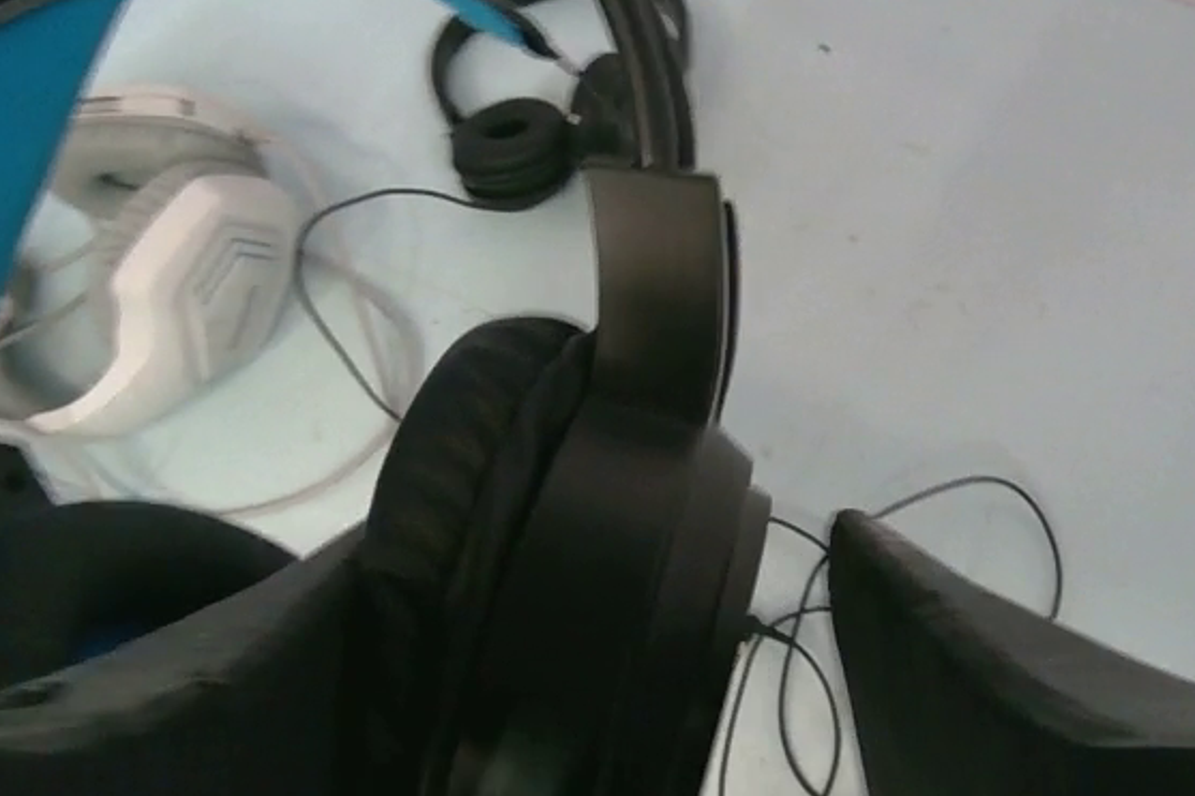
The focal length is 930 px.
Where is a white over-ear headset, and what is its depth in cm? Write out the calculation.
Position in the image: (161, 170)
Opposite edges: (90, 434), (220, 107)
Apparent size = sqrt((220 - 90)**2 + (434 - 107)**2) = 352 px
Physical size ~ 17.9 cm
Depth = focal length * physical size / apparent size = 930 * 17.9 / 352 = 47.3 cm
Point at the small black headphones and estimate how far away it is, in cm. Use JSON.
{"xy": [522, 144], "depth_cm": 49.3}
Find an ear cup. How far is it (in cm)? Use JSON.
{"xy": [99, 569], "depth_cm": 16.6}
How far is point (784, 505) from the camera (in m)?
0.457
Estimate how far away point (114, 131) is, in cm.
45.6
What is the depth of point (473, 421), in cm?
13.1
